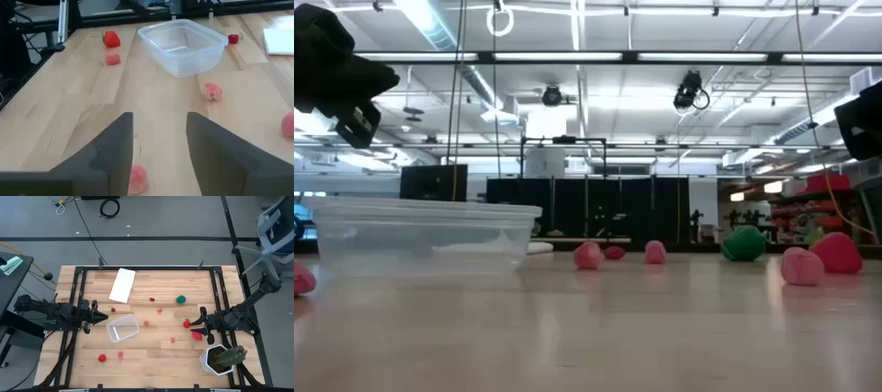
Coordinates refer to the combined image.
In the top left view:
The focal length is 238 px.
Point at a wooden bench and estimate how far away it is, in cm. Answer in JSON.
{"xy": [150, 114], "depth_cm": 34.1}
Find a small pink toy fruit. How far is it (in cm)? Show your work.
Position in the image: (138, 179)
Opposite edges: (137, 193), (140, 165)
Span in the image = √((140 - 137)² + (193 - 165)²) = 28 px
Real span ≈ 2.7 cm
Distance from the camera = focal length · real span / span in the image = 238 · 2.7 / 28 = 22.9 cm
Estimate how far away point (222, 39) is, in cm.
41.3
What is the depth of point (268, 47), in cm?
46.4
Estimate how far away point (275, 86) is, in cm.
36.1
